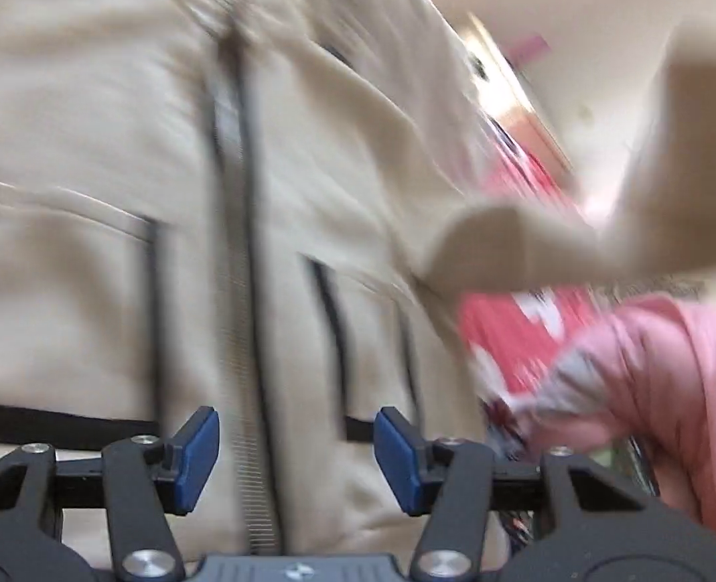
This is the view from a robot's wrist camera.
Q: Quick one: depth of the beige zip-up jacket at column 59, row 110?
A: 23.6 cm
Q: Which is nearest the camera out of the pink garment at column 709, row 413 and point column 636, row 329?
A: the pink garment at column 709, row 413
Q: How far is the pink garment at column 709, row 413 located from the beige zip-up jacket at column 59, row 110?
A: 56.3 cm
Q: dist point column 67, row 123 to point column 87, row 364?
A: 14.4 cm
Q: Give the depth of point column 421, row 93 relative to the camera.
A: 57.9 cm
Q: Compared with point column 87, row 364, is point column 67, row 123 closer to the camera? (Y/N)
A: N
Q: Report the depth value at point column 27, row 340.
A: 17.6 cm
Q: How far away does point column 370, row 250 sit from the point where this was shot?
A: 37.2 cm
